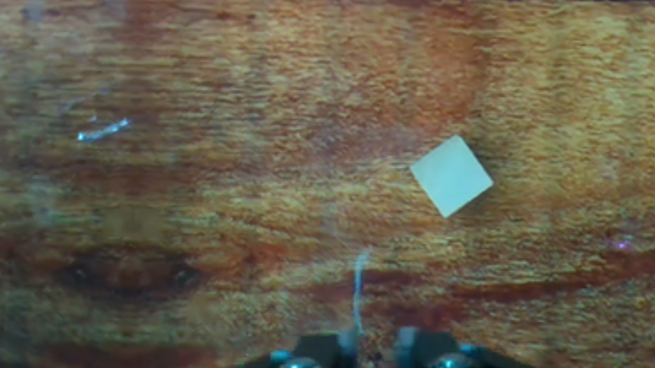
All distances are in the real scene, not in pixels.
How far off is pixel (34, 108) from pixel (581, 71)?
0.290 m
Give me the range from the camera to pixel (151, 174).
0.433 m
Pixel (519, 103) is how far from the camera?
0.414 m
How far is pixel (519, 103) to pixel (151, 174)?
0.199 m
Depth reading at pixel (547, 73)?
0.412 m
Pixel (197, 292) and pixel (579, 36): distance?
0.243 m
